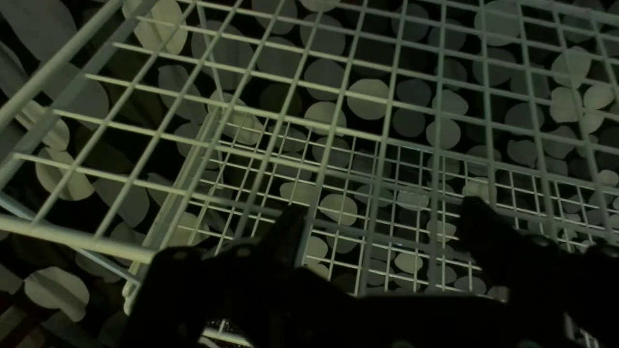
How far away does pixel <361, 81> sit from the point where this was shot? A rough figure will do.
Its depth is about 17 in.

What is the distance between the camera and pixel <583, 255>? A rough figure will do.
Roughly 4 in.

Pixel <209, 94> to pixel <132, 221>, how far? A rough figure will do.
I get 11 in.

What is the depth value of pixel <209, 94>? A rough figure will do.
Estimated at 18 in.

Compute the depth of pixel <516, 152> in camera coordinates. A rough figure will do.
17 in or so.

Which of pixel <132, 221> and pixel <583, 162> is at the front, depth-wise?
Pixel <583, 162>, I think.

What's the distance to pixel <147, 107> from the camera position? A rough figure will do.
Estimated at 19 in.

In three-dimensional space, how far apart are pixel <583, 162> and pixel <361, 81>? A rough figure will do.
Estimated: 11 in.

